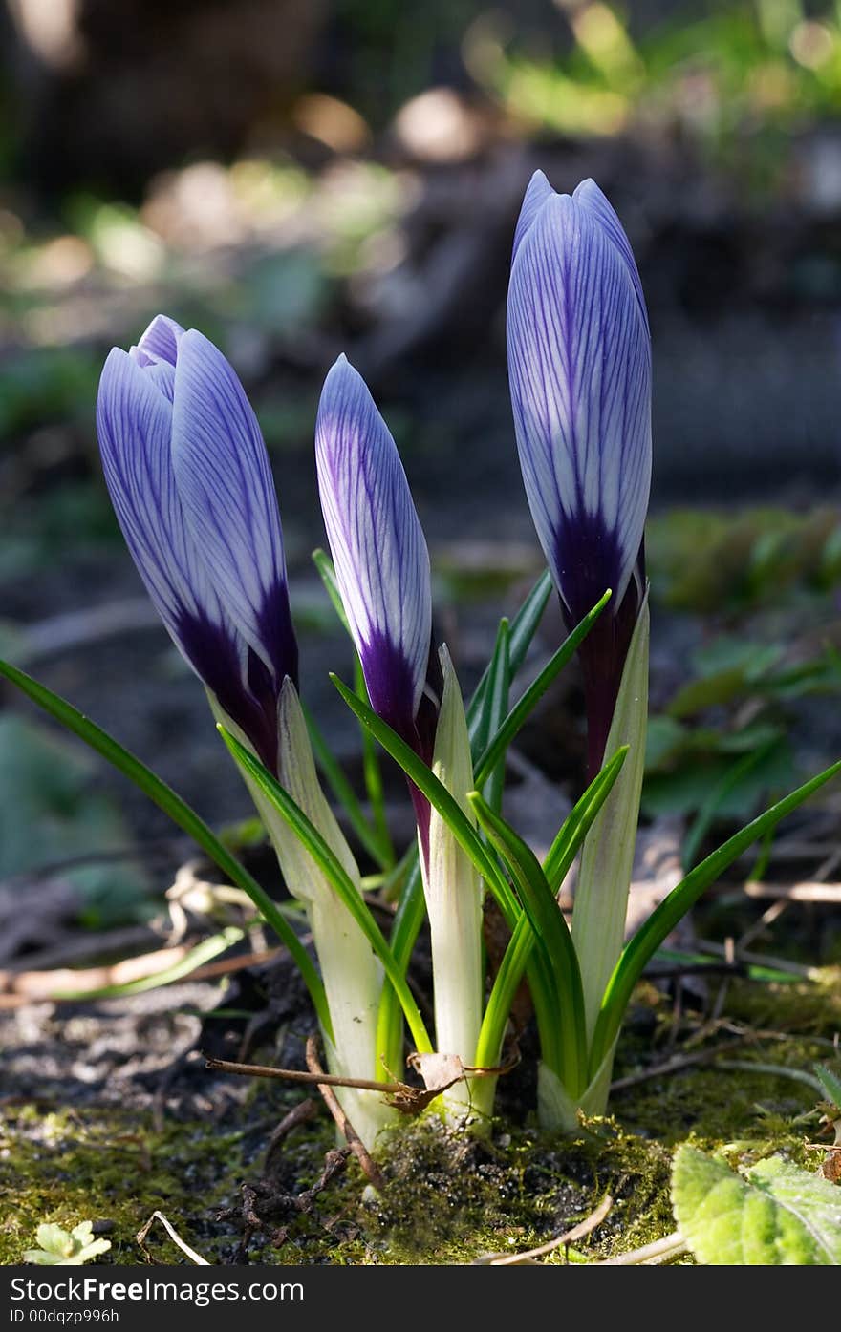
<question>What gripper opening do I need for the purple crocus bud located at (583, 417)?</question>
<answer>14mm</answer>
<question>Find the distance between the narrow grass-like leaf located at (334, 879) and the camera.</question>
<answer>249mm</answer>
<question>What length does the narrow grass-like leaf located at (334, 879) have?</question>
<answer>46mm</answer>
<question>Give me a length estimate for the purple crocus bud located at (583, 417).</question>
<answer>67mm</answer>
